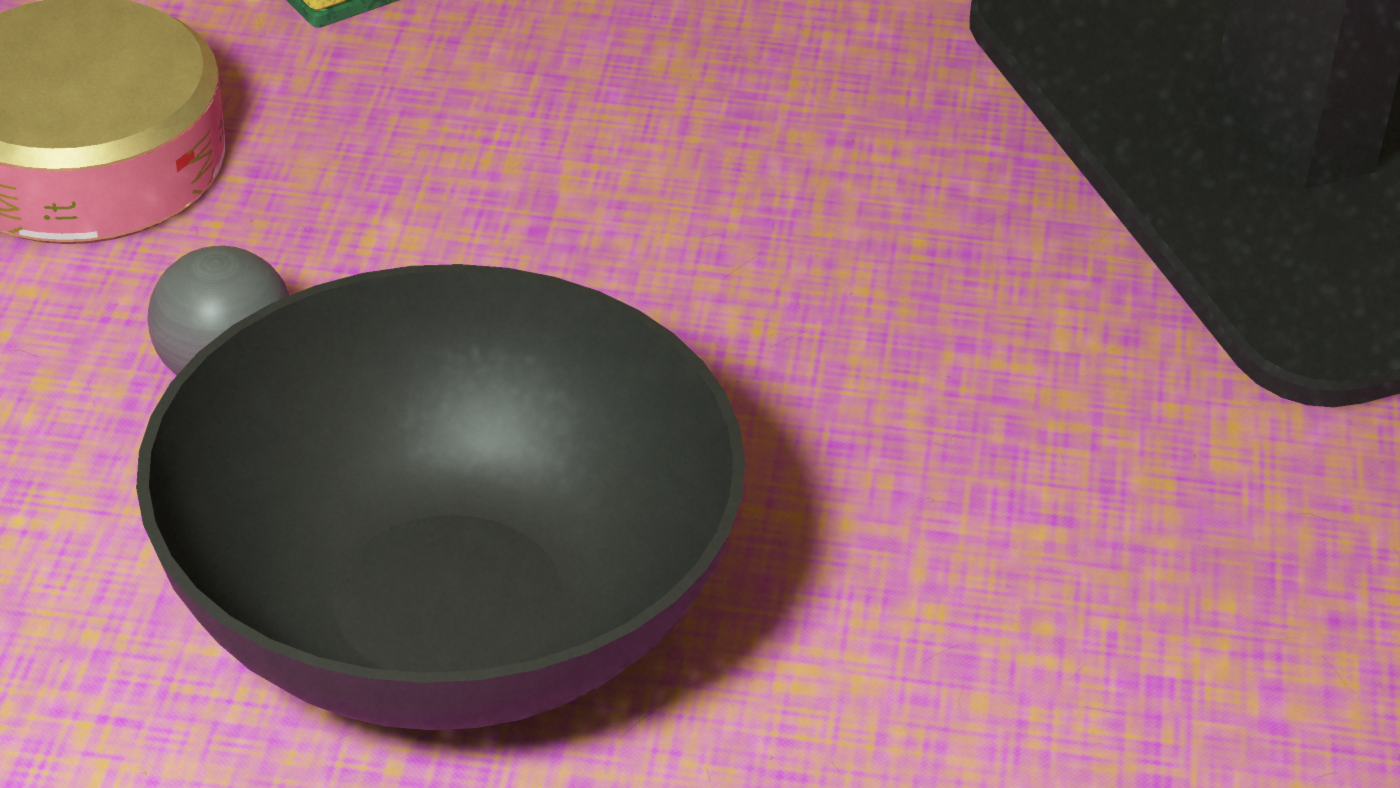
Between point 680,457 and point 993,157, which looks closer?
point 680,457

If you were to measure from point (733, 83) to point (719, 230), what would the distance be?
0.075 m

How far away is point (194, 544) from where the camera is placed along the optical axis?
697 mm

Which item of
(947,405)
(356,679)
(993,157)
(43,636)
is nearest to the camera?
(356,679)

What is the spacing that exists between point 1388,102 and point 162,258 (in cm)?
36.6

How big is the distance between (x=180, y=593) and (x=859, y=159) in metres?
0.296

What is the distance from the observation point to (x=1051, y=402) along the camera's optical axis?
789mm

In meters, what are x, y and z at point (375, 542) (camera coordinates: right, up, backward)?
(-0.085, -0.039, -0.734)

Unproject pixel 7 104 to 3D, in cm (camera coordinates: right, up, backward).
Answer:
(-20.1, 8.4, -81.8)

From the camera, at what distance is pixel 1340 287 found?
81.5 cm

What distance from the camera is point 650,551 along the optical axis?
28.29 inches

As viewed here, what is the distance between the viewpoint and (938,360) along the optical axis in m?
0.801

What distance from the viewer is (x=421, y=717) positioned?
2.129 ft

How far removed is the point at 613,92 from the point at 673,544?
224 millimetres

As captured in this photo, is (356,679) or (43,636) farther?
(43,636)

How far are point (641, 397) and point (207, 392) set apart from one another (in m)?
0.111

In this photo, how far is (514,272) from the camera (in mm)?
741

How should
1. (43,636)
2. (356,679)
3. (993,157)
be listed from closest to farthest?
1. (356,679)
2. (43,636)
3. (993,157)

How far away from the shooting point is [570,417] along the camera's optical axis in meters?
0.746

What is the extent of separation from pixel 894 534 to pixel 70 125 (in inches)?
10.53

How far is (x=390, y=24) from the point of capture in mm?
915

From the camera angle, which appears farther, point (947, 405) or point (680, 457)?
point (947, 405)

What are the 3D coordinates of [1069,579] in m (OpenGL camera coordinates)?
(0.097, -0.049, -0.738)
